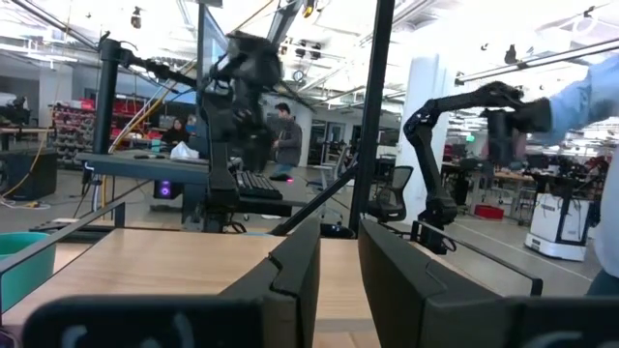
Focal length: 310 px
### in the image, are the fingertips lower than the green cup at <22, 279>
no

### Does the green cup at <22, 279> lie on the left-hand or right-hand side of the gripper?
left

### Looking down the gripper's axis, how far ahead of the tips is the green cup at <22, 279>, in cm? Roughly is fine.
18

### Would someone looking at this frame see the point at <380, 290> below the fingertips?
yes

